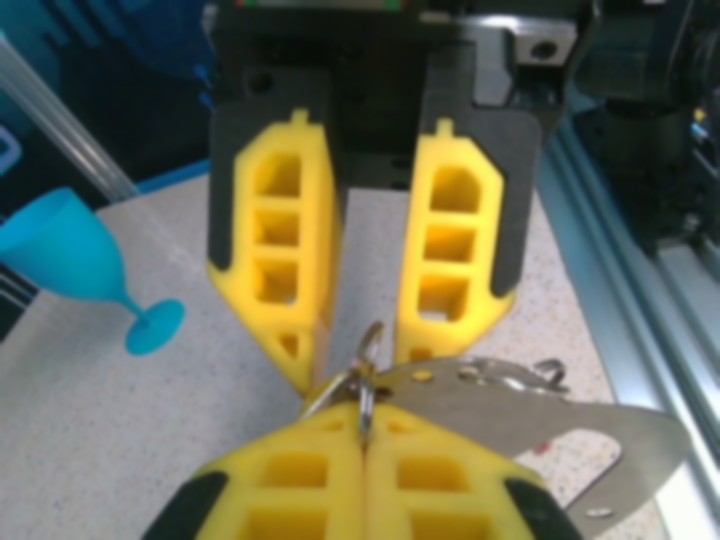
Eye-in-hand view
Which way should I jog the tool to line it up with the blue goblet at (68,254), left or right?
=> Left for the blue goblet at (68,254).
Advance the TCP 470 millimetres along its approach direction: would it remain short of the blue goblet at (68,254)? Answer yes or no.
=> no
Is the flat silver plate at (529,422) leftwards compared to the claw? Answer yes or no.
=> no
